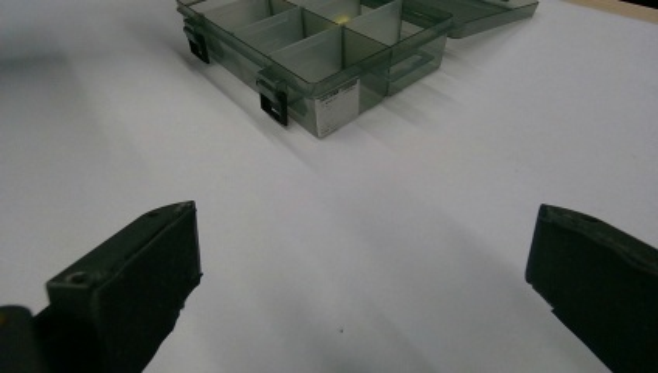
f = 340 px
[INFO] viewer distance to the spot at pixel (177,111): 25.4 cm.
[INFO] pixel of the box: (326,47)
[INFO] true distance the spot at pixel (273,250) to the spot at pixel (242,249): 1.6 cm.
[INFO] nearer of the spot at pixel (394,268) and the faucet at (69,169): No faucet visible.
